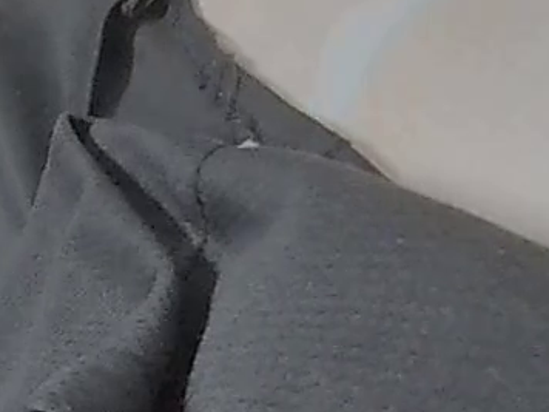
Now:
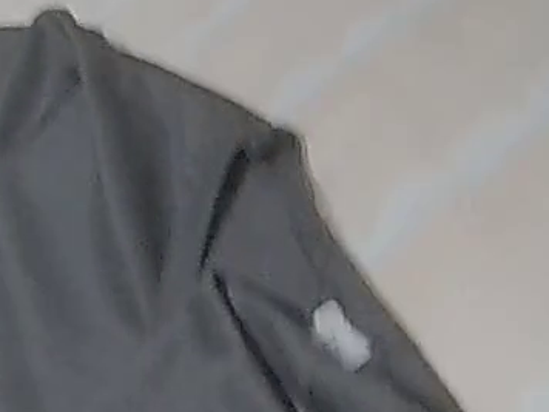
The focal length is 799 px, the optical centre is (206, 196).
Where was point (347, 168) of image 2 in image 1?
[274, 22]
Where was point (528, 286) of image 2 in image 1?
[543, 93]
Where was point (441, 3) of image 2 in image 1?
out of view
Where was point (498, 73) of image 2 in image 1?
out of view
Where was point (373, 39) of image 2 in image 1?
out of view
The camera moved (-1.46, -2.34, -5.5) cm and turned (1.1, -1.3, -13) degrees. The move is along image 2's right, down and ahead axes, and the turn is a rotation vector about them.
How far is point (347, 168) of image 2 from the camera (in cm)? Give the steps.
Match in image 1: (274, 22)
Lens distortion: small
Without the rotation = (274, 22) rotated by (-1.1, 1.3, 13) degrees = (328, 59)
Disparity in y = 59 − 168 = -109 px
Pixels from centre = 59 − 196 = -137 px
Depth = (focal length × move down − pixels from centre × move ahead) / disparity = (799 × (-2.34) − (-137) × (-5.5)) / (-109) = (-1869.66 − 753.5) / (-109) = -2623.16 / (-109) = 24.1 cm
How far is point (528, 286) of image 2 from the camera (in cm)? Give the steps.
Match in image 1: (543, 93)
Lens distortion: too large to triangulate
Depth ≈ 18.7 cm
